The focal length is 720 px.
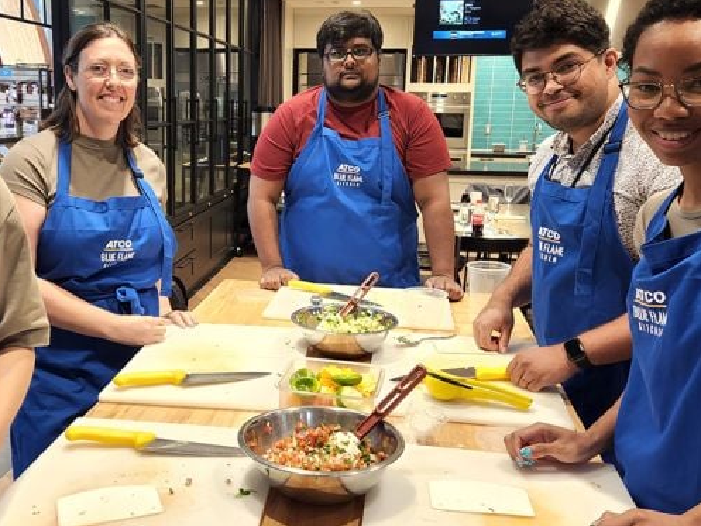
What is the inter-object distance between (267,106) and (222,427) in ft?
25.3

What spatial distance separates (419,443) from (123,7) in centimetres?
384

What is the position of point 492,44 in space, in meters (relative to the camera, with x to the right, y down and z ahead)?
(1.21, -1.89, 6.36)

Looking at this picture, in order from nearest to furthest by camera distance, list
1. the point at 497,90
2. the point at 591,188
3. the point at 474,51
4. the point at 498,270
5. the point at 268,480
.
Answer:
the point at 268,480 → the point at 591,188 → the point at 498,270 → the point at 474,51 → the point at 497,90

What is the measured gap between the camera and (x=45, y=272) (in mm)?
1783

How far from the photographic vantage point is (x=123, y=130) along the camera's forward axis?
197 centimetres

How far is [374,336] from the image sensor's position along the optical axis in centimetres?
165

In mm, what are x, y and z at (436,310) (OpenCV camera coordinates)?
(234, 132, 2072)

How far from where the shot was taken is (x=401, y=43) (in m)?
10.4

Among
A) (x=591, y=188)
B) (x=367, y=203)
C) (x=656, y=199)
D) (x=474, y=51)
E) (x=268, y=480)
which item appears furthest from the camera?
(x=474, y=51)

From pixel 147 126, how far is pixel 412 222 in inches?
111

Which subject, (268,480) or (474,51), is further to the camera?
(474,51)

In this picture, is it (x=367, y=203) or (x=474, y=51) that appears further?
(x=474, y=51)

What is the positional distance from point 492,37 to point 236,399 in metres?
5.61

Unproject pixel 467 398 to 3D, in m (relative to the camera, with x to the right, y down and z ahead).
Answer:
(0.22, 0.26, 1.47)

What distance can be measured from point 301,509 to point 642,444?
58 centimetres

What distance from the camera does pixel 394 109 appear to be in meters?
2.56

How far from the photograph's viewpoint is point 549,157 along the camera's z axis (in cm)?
199

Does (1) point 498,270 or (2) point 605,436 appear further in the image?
(1) point 498,270

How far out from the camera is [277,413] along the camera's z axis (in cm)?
122

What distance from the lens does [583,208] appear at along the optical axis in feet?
5.67

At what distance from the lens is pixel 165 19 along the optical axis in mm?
5199

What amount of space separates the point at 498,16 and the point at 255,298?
496cm
